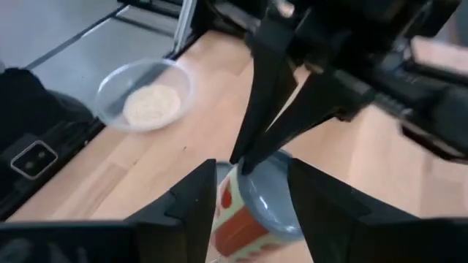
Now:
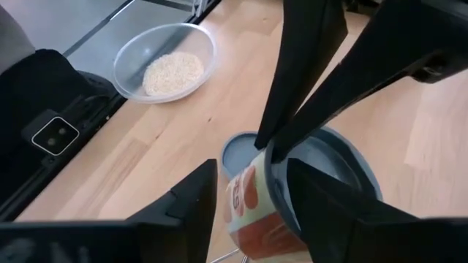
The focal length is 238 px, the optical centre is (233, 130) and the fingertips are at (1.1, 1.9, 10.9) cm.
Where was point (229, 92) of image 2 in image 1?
[202, 124]
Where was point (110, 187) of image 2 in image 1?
[87, 209]
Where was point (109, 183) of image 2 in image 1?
[87, 205]
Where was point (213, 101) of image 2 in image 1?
[188, 131]
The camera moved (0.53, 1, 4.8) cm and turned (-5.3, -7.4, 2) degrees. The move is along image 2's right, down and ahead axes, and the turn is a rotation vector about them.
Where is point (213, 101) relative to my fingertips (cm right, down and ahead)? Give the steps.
Match in image 1: (188, 131)
Lens distortion: small
Without the rotation = (188, 131) rotated by (5.3, 7.4, -2) degrees = (219, 110)
Shift in y = 110 - 101 = 9 px, too small to triangulate
Depth ≈ 34.5 cm
Right of the camera = (x - centre x) · depth / focal length = (213 - 233) · 34.5 / 238 = -2.9 cm
Down from the camera = (y - centre y) · depth / focal length = (101 - 130) · 34.5 / 238 = -4.2 cm
From the fingertips = (right, down, depth) - fingertips = (-2.9, -4.2, 34.5) - (1.1, 1.9, 10.9) = (-4.0, -6.1, 23.6) cm
Between the fingers? no
